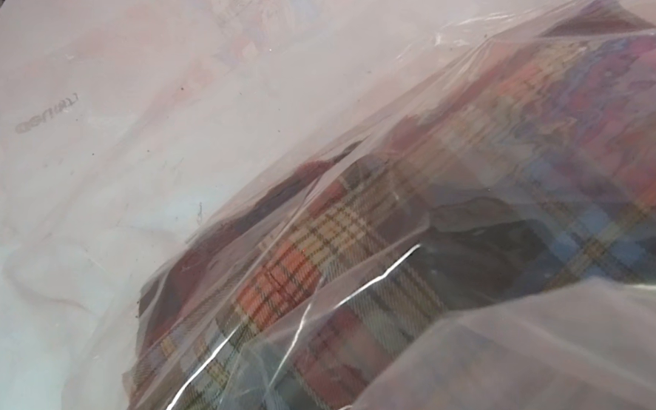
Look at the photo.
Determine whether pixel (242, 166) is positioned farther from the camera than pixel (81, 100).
nope
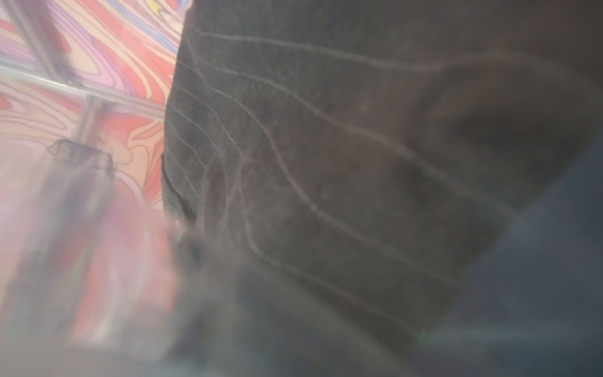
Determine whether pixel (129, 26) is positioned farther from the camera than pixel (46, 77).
nope
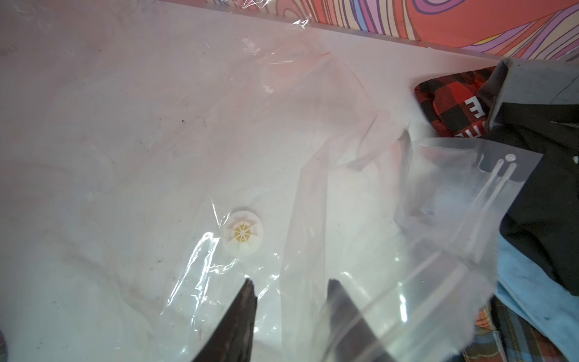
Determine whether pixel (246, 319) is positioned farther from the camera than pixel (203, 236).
nope
